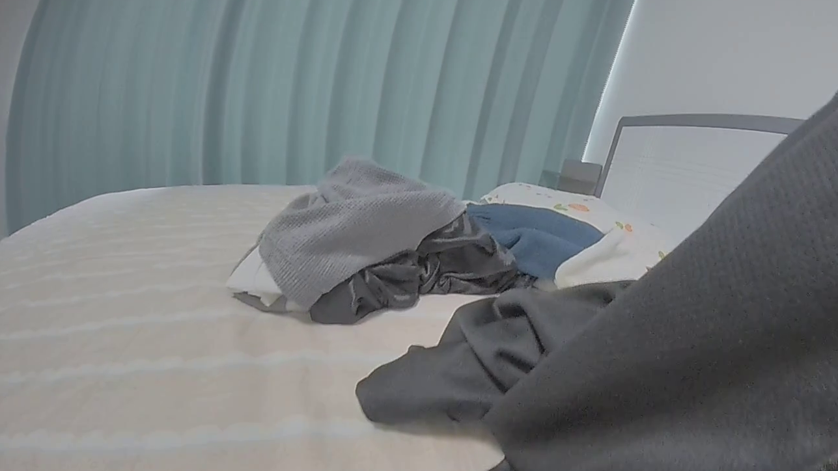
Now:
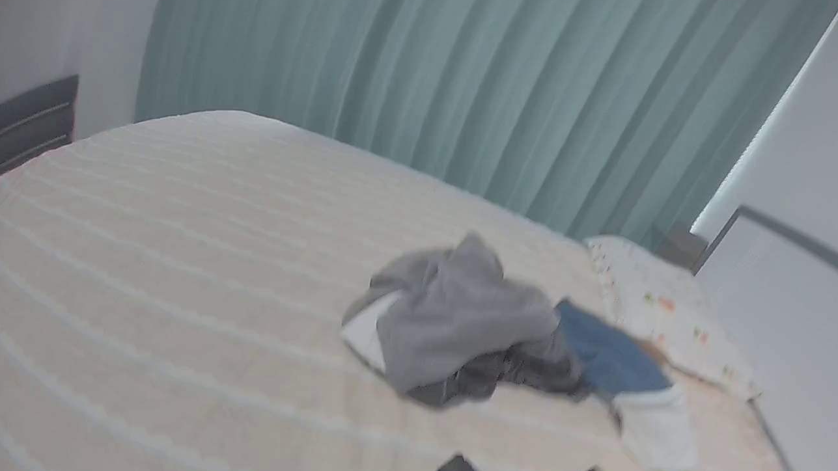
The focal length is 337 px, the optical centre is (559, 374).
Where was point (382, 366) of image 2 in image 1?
[274, 289]
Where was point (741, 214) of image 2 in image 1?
[624, 125]
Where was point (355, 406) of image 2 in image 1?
[252, 341]
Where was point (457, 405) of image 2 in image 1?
[376, 316]
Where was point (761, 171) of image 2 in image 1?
[629, 82]
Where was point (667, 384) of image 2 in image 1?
[605, 233]
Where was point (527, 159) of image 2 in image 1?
[399, 144]
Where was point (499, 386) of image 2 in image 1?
[424, 296]
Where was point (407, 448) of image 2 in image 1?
[321, 361]
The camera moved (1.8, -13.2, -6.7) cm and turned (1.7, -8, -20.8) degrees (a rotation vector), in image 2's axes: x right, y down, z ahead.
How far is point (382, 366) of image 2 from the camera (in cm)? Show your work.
Same point in image 1: (274, 289)
Lens distortion: too large to triangulate
Estimated depth ≈ 32.7 cm
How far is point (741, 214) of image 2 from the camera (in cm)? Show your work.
Same point in image 1: (624, 125)
Lens distortion: too large to triangulate
Estimated depth ≈ 110.0 cm
